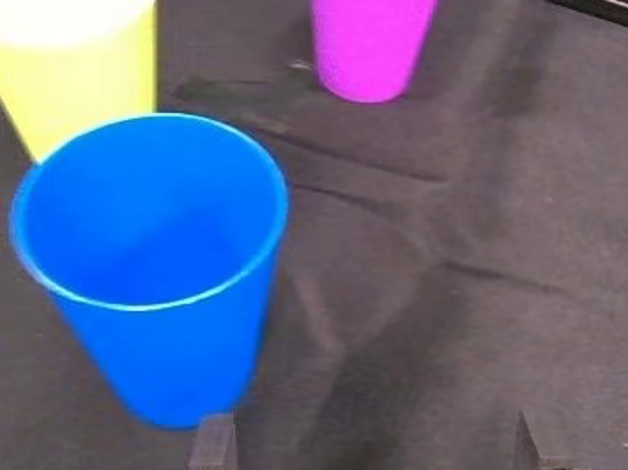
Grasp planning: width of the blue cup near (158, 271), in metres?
I'd estimate 0.061 m.
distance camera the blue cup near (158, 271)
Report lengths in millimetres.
224 mm.
